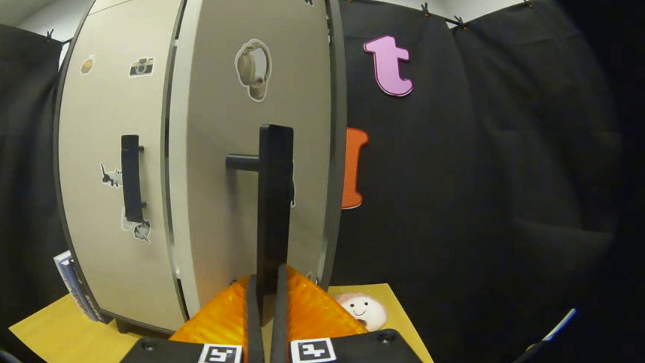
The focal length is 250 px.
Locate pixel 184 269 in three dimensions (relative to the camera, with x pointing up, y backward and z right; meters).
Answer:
(-0.058, -0.109, -0.074)

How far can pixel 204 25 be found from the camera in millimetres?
91

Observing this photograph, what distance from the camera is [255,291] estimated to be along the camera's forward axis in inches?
4.33

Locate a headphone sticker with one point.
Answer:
[254,68]

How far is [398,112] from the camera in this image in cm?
59.4

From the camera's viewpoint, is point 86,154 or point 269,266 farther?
point 86,154

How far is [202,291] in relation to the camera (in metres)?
0.115

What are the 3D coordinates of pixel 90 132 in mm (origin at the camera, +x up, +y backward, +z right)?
(60, -161, -243)

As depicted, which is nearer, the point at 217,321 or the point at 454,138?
the point at 217,321

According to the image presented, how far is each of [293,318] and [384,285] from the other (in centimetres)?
56.4

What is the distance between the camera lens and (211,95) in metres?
0.108

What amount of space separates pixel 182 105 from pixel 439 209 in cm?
74.0

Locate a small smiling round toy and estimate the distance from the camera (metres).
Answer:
(361, 308), 0.357 metres

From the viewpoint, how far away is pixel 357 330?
8.0cm

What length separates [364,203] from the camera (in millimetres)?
609

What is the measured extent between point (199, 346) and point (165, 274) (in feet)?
0.661

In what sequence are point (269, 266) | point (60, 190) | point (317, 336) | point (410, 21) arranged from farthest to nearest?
point (410, 21)
point (60, 190)
point (269, 266)
point (317, 336)

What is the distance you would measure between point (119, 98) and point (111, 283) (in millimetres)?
275

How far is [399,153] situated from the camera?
0.612 metres
